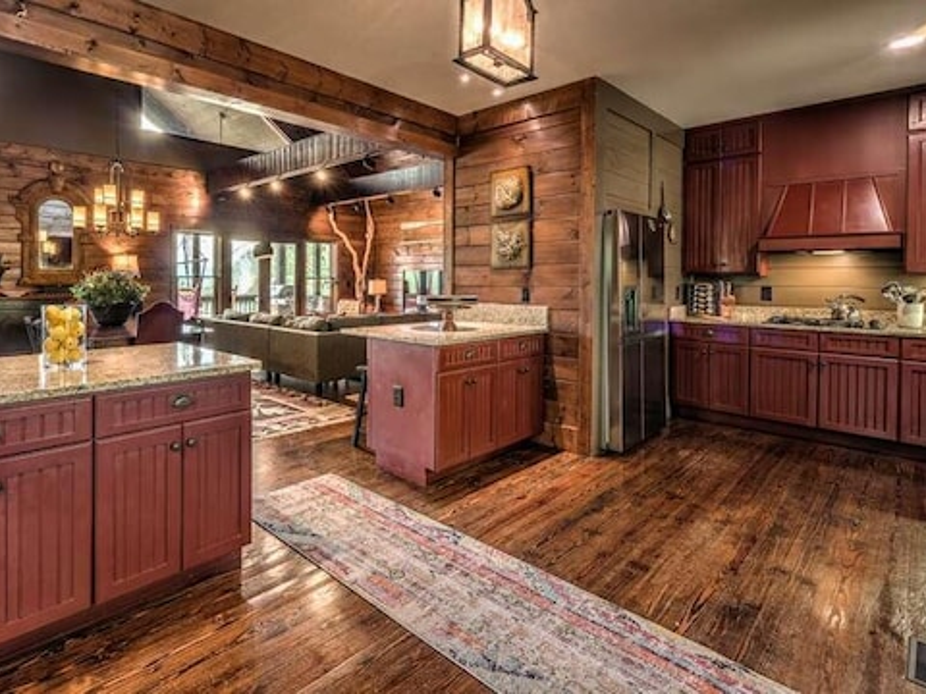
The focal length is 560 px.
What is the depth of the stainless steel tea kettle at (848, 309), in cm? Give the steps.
Endpoints: (826, 302), (865, 302)
Actual size ≈ 32.6 cm
Size in pixels = 865 - 826 = 39 px
Distance = focal length * actual size / size in pixels = 560 * 32.6 / 39 = 468.1 cm
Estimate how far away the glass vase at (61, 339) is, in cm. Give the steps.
Endpoints: (64, 304), (64, 367)
Actual size ≈ 24.9 cm
Size in pixels = 367 - 304 = 63 px
Distance = focal length * actual size / size in pixels = 560 * 24.9 / 63 = 221.3 cm
